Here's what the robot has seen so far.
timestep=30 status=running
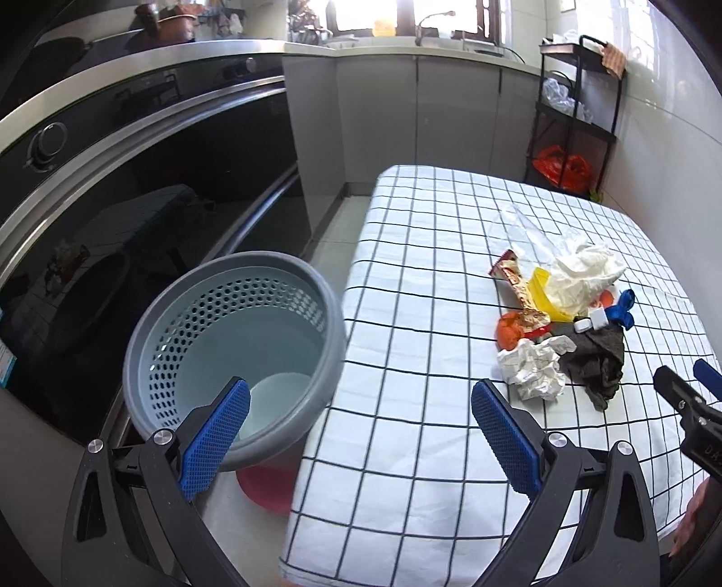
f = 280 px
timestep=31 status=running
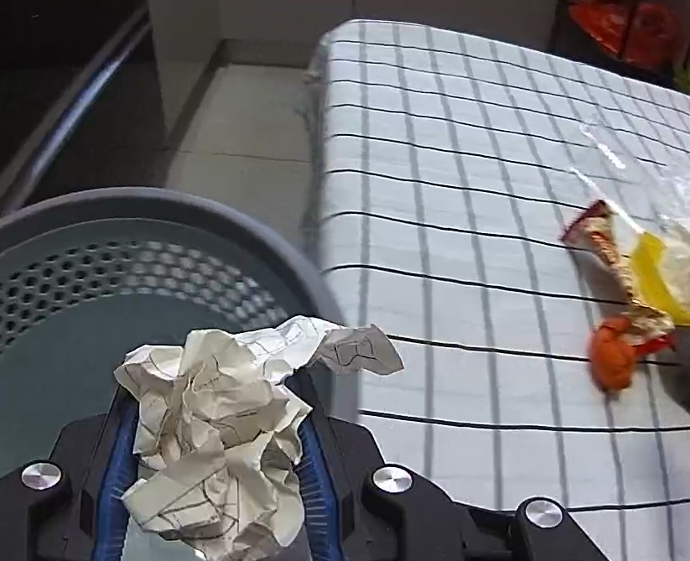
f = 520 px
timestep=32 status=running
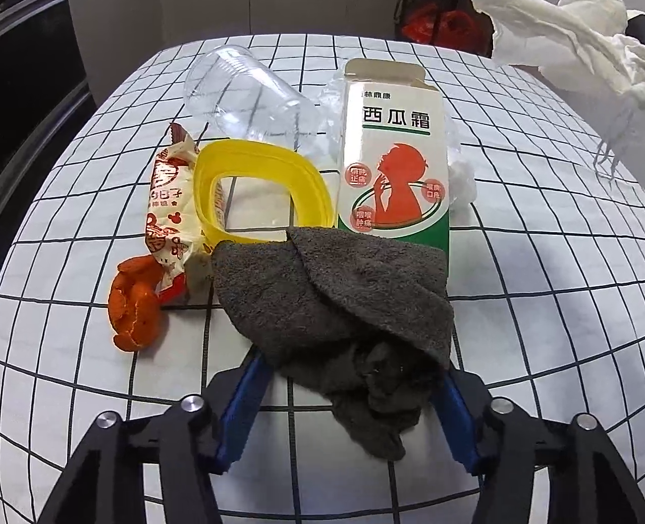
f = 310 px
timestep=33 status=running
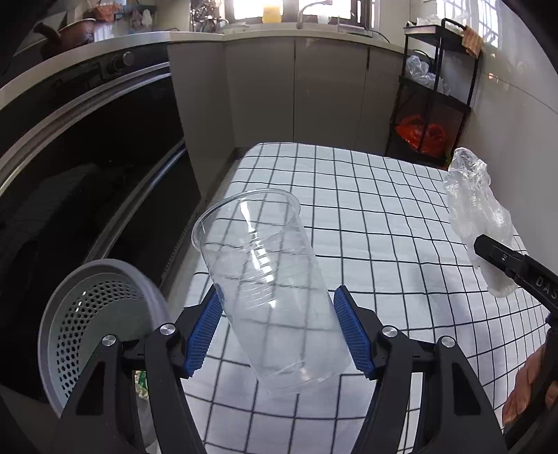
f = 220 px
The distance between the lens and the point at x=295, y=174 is 38 cm.
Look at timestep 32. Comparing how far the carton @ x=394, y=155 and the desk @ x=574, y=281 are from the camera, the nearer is the carton.
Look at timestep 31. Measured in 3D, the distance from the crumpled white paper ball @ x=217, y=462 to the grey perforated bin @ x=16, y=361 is 31 cm.
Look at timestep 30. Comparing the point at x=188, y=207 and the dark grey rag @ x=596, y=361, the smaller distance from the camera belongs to the dark grey rag @ x=596, y=361.
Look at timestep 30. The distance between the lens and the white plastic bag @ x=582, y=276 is 22 cm.
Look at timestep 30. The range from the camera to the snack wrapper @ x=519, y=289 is 26 cm.
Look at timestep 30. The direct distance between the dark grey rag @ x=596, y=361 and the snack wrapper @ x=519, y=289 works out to 12 cm.
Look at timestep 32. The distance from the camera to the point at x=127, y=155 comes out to 21 cm.
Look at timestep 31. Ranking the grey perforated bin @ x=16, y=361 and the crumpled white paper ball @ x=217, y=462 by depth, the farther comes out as the grey perforated bin.
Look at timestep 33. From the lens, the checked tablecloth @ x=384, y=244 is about 27 cm away.
